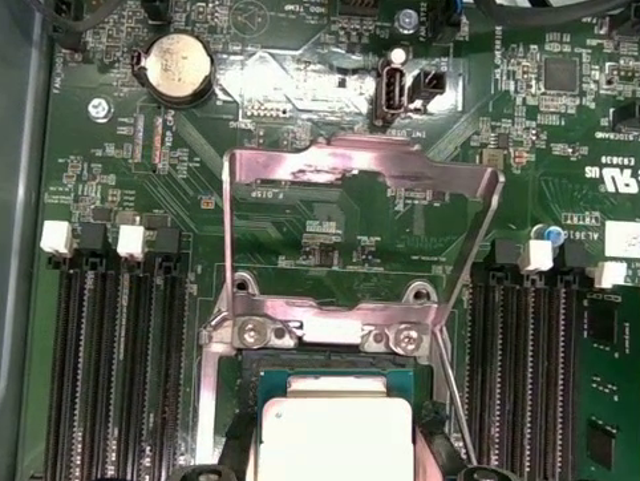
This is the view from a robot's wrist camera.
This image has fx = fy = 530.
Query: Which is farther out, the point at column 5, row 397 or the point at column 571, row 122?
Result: point at column 571, row 122
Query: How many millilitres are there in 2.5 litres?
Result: There are 2,500 millilitres in 2.5 litres.
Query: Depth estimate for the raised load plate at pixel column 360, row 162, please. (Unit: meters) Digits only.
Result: 0.166
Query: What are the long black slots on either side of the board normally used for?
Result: They hold memory modules and connect them to the board.
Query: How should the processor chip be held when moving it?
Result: By its edges, without touching the contacts
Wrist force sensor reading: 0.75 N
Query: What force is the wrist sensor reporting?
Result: The wrist sensor is reporting a force of 0.75 N.
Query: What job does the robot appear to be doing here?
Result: Installing or removing a processor
